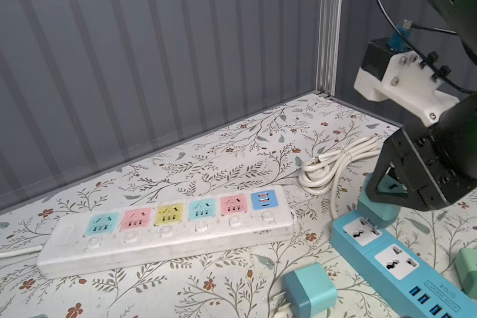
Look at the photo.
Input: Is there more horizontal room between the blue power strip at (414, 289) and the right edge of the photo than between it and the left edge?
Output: No
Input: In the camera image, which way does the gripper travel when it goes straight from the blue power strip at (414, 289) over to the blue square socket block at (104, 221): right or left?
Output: Left
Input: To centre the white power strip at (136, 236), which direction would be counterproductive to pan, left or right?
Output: Right
